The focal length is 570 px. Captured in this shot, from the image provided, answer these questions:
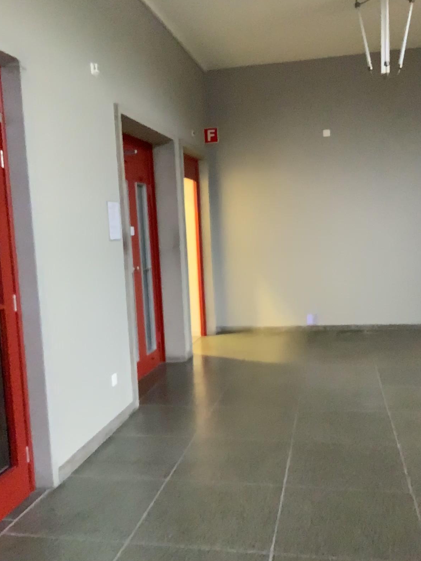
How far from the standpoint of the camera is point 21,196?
3.12m

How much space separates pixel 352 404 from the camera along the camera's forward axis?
14.8ft

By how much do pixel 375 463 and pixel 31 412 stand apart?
2050 mm

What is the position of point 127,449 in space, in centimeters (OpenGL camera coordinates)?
(-55, -113, -382)

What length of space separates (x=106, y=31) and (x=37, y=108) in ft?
4.89

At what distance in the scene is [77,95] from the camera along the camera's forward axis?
3855 mm

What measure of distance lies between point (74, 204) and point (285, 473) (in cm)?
216

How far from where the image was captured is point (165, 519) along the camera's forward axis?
2.87 m

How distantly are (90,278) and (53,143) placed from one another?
1.02 meters

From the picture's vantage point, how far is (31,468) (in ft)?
10.5

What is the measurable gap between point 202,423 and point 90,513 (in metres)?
1.43

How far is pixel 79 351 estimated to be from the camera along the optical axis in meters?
3.85

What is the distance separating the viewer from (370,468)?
3361mm

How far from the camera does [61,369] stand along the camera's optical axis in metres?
3.53

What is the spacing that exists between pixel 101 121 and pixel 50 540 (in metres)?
2.89

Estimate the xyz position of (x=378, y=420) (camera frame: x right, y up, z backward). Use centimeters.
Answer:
(123, -102, -414)

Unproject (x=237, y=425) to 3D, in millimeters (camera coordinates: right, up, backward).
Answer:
(197, -1066, -4181)

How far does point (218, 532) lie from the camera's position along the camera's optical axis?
8.95 feet
